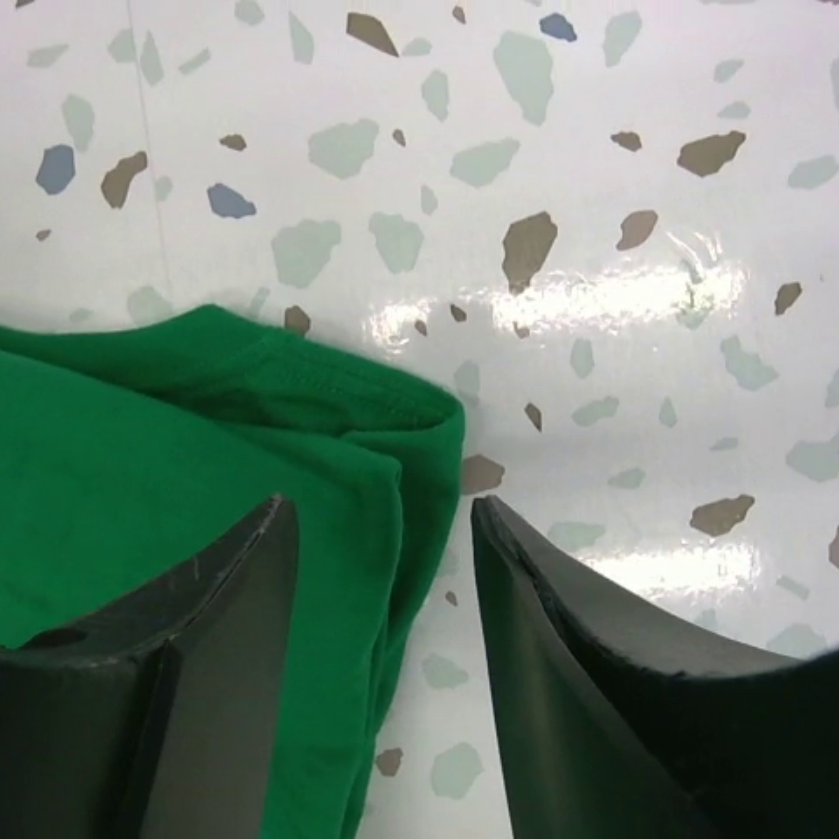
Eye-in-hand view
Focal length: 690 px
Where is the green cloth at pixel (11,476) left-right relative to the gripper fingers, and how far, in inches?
4.2 inches to the left
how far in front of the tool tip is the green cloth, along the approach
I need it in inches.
1.3 inches
